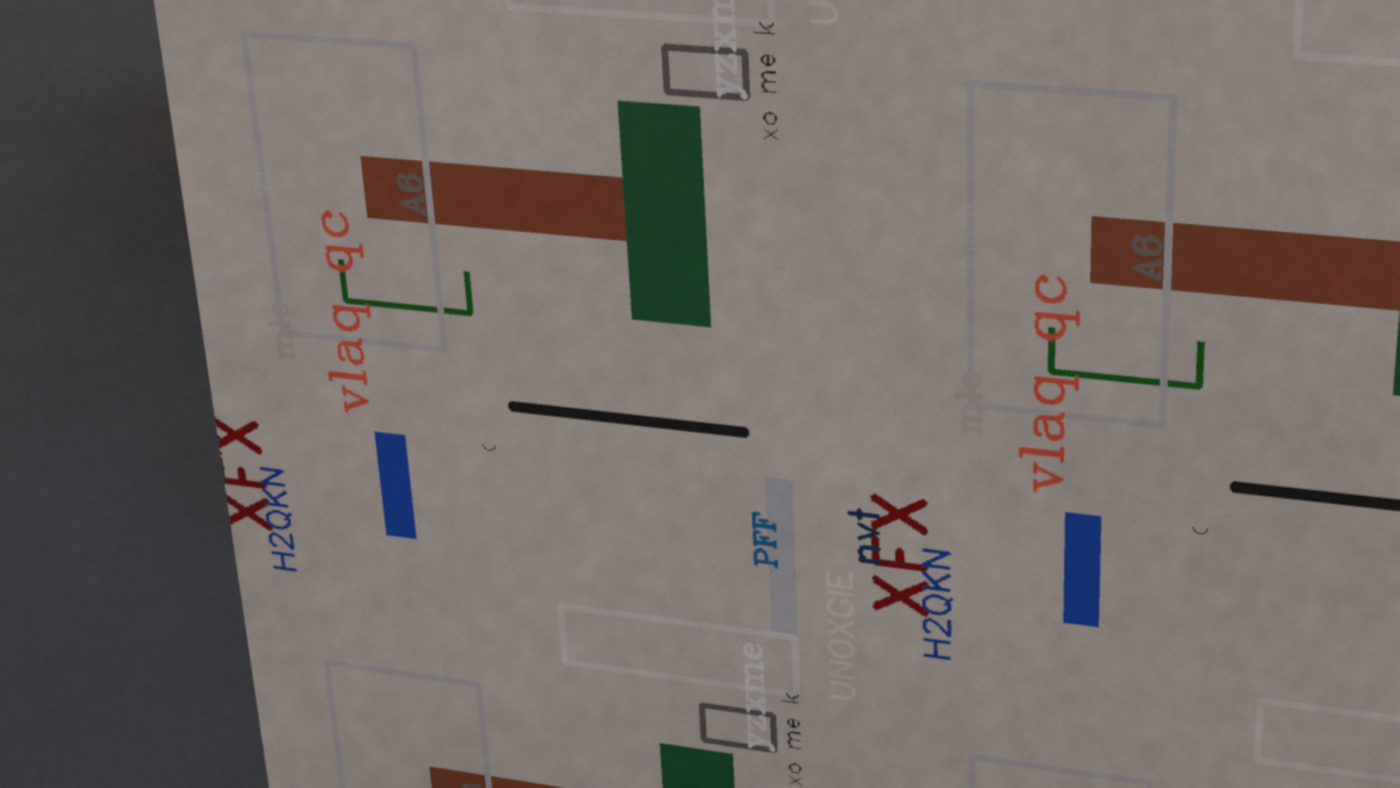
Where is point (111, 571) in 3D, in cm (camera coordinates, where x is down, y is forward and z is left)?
(4.3, 64.9, 14.3)

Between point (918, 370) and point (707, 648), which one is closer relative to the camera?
point (918, 370)

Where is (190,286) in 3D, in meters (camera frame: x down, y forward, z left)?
(-0.032, 0.799, 0.153)

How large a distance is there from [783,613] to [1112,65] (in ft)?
0.331

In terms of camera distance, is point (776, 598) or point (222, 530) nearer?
point (776, 598)

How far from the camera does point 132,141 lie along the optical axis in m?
0.911

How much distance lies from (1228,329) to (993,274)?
3.2 cm

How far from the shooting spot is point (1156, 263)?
13.83 inches

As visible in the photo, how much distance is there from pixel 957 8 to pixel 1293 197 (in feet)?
0.162

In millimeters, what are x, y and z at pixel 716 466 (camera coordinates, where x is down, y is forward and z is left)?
(11, 388, -2)

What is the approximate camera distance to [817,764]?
40.6 centimetres

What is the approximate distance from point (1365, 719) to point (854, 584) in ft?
0.245

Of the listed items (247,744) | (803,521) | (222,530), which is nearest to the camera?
(803,521)

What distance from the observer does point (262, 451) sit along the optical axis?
0.413m

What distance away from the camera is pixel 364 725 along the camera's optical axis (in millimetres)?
432

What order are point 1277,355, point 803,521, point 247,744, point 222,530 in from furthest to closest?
point 222,530 > point 247,744 > point 803,521 > point 1277,355

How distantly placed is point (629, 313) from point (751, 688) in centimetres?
6.3

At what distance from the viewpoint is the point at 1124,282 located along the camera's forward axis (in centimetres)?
35.4

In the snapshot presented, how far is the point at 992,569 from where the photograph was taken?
0.380m

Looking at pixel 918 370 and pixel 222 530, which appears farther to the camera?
pixel 222 530

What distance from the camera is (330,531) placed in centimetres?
41.6

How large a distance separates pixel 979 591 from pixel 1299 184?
7.9 centimetres

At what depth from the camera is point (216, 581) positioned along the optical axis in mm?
642
